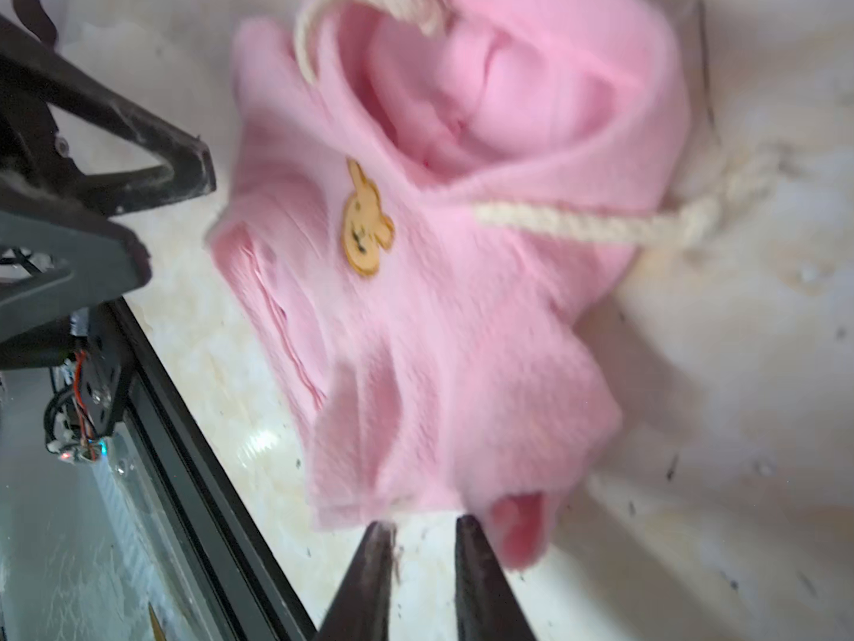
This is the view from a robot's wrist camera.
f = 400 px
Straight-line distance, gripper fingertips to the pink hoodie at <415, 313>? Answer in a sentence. Measured at the fingertips, my distance to the pink hoodie at <415, 313> is 5.5 centimetres.
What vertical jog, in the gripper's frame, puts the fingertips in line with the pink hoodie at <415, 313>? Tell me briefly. You'd move 3.5 centimetres up.
